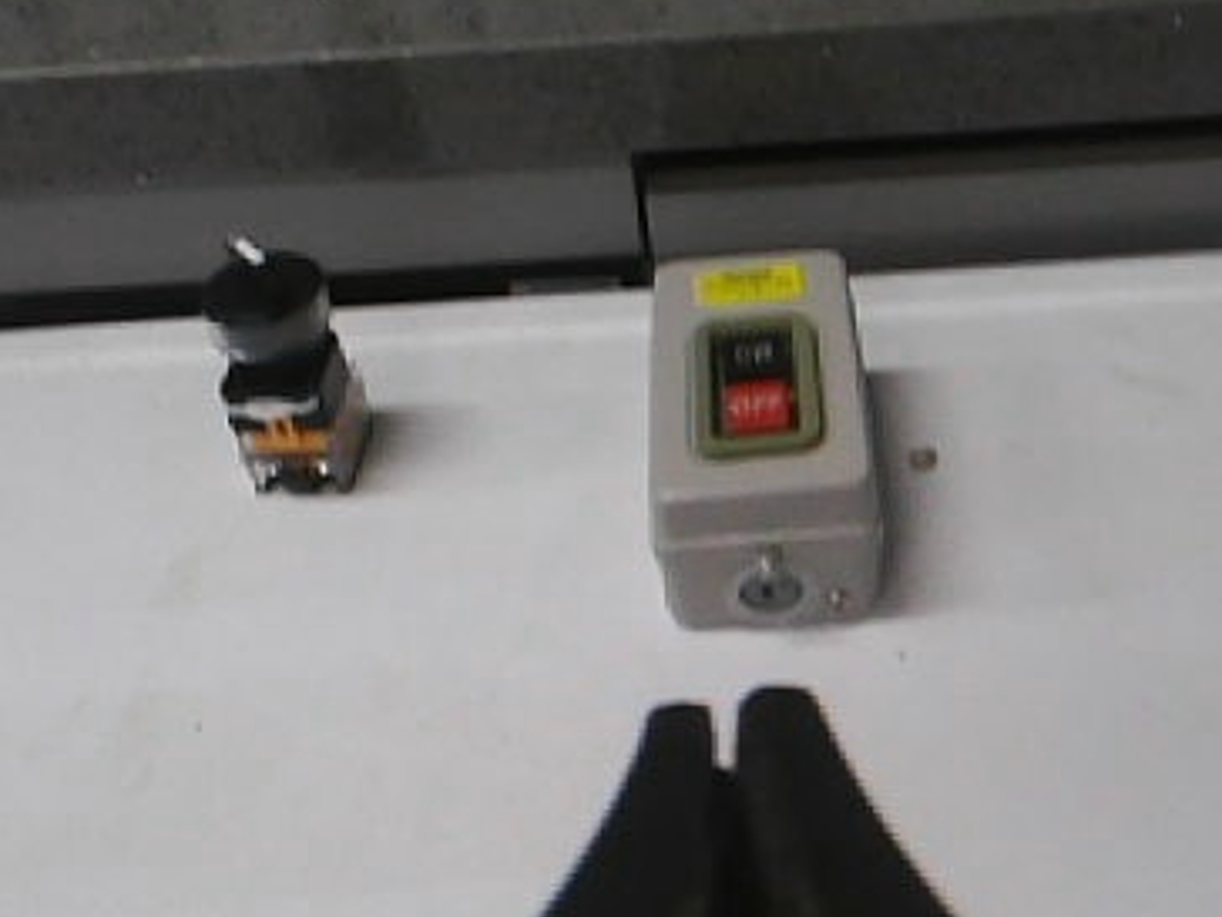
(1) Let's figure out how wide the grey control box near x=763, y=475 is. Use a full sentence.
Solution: The grey control box near x=763, y=475 is roughly 2.2 inches across.
